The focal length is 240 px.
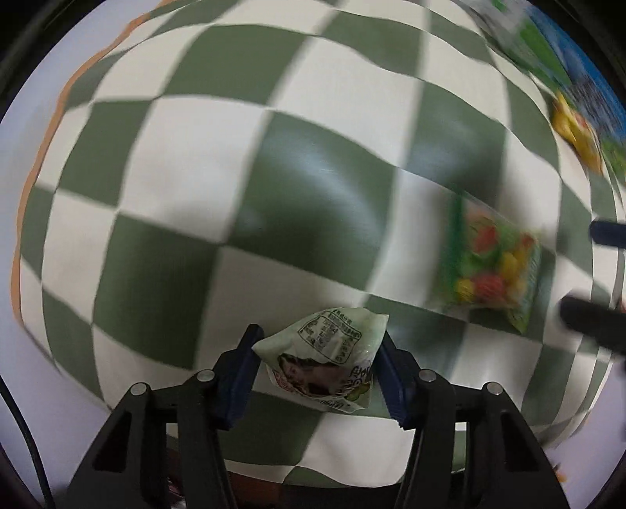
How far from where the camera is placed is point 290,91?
0.318 ft

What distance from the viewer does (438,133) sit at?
0.10 m

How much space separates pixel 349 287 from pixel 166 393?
0.279 ft

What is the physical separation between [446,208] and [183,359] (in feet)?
0.49

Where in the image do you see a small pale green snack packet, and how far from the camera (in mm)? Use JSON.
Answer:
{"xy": [325, 364], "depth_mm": 78}

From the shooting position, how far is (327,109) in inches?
3.89

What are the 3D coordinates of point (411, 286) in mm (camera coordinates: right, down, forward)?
(48, 10, 105)

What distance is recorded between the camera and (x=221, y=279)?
9.8cm

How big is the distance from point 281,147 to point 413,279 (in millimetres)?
85

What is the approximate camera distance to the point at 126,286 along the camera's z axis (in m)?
0.09

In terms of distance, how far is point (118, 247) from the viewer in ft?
0.30

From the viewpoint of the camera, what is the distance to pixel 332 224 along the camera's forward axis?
0.10 m

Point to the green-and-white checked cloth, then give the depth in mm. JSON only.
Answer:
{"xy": [204, 165], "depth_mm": 95}

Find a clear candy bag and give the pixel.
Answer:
[493, 262]

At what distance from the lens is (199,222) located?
0.10 m

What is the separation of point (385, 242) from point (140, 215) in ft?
0.39

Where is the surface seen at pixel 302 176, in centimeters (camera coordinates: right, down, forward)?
(-0.3, -3.8, 9.8)
